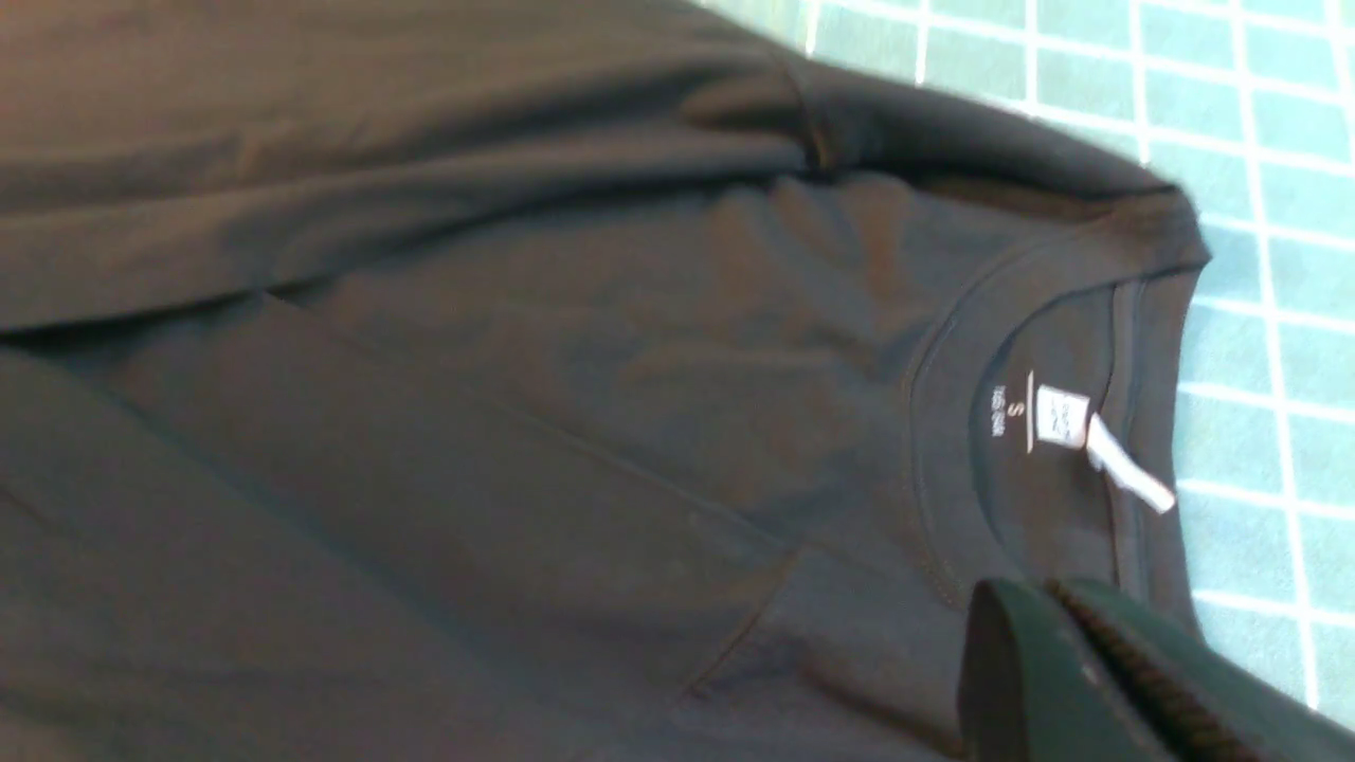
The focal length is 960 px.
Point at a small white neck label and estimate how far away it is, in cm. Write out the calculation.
Position in the image: (1062, 416)
Edge pixels: (1034, 411), (1088, 424)
Size in pixels = sqrt((1088 - 1034)^2 + (424 - 411)^2) = 56 px
Real size: about 2.0 cm
Distance = focal length * real size / size in pixels = 960 * 2.0 / 56 = 34.3 cm
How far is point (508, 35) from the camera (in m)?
0.397
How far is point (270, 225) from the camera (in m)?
0.351
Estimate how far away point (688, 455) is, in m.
0.334
